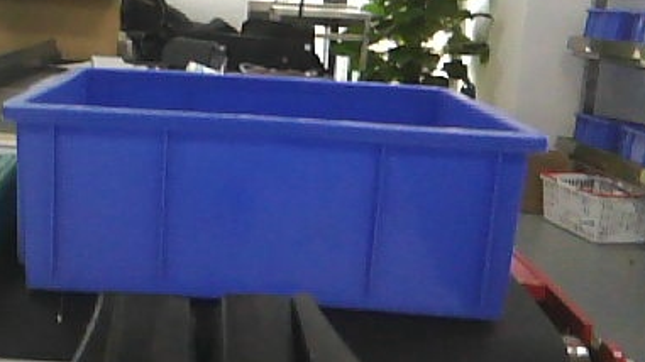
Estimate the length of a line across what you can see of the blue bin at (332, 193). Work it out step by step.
Physical size ≈ 44.1 cm
Edge pixels: (20, 172), (516, 206)
Size in the image = √((516 − 20)² + (206 − 172)²) = 497 px
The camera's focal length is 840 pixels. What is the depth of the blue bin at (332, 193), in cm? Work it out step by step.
Depth = focal length × physical size / size in the image = 840 × 44.1 / 497 = 74.5 cm
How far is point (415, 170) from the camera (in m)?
0.734
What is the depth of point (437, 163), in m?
0.731
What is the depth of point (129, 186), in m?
0.751
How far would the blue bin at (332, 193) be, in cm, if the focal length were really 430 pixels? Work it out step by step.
Depth = focal length × physical size / size in the image = 430 × 44.1 / 497 = 38.2 cm
